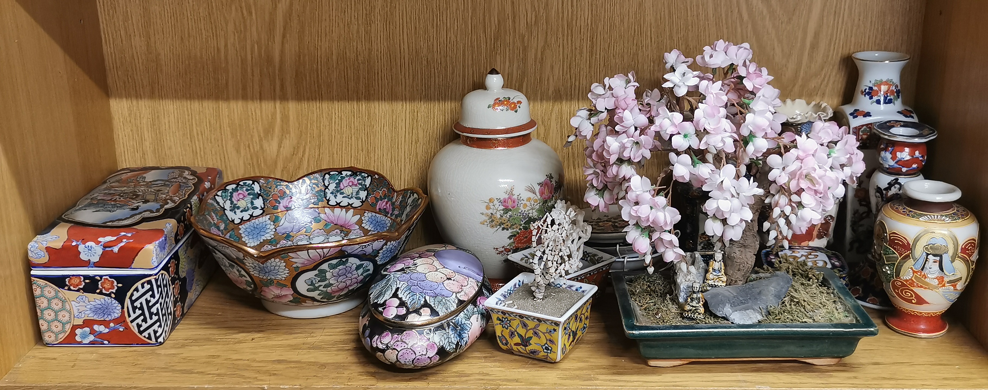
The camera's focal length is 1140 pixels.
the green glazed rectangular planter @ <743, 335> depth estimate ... 1.021 m
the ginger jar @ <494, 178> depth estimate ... 1.141 m
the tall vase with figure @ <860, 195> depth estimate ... 1.172 m
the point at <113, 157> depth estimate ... 1.287 m
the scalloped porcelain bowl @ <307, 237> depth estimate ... 1.204 m
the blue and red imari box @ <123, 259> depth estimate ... 1.067 m
